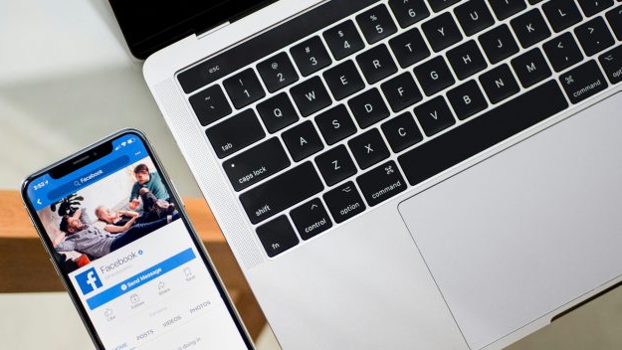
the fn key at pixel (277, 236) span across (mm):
17
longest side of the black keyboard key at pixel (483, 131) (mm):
90
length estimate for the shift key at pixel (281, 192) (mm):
40
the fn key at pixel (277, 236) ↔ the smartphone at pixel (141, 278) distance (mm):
76
